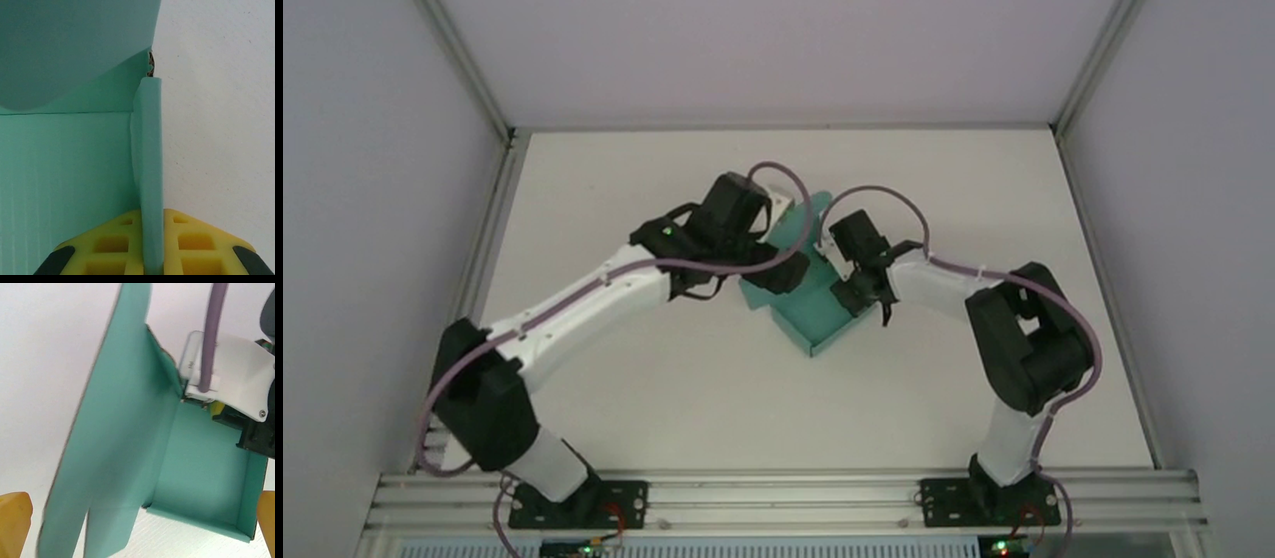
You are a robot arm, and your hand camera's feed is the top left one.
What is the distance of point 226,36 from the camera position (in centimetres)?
10.6

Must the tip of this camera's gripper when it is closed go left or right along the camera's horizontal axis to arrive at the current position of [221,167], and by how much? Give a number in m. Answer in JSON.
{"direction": "right", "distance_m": 0.035}

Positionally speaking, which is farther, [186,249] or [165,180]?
[165,180]

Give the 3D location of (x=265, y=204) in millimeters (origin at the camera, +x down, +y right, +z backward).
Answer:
(36, 69, -115)

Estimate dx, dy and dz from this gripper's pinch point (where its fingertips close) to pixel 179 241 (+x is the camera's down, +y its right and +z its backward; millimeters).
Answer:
(-3, 6, 24)

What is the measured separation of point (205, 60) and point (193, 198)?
0.221 ft

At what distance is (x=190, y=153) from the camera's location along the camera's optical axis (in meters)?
0.107

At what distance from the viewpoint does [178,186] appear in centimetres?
10.7

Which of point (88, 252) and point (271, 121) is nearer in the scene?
point (88, 252)

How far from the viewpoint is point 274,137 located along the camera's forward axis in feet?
0.373

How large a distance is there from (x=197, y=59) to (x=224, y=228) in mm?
86

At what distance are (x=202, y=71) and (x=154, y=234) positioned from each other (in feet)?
0.255

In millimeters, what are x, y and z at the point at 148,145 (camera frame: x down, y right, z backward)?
(2, 3, -64)

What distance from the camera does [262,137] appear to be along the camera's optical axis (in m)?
0.113

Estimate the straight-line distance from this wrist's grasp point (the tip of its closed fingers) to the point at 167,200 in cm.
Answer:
1.6

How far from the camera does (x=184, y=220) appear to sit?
80 millimetres

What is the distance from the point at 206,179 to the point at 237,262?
0.056m

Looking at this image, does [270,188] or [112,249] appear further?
[270,188]

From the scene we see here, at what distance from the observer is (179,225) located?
7.5 centimetres

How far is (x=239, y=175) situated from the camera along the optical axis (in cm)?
11.2

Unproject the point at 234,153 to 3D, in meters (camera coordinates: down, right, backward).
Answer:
(0.008, 0.049, -0.111)

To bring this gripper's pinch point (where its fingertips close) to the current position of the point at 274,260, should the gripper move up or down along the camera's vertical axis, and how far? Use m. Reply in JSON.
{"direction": "down", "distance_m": 0.033}

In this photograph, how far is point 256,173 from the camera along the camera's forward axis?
11.3 cm

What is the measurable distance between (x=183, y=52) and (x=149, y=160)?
0.064 meters

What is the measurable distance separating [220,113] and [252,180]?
4.0 cm
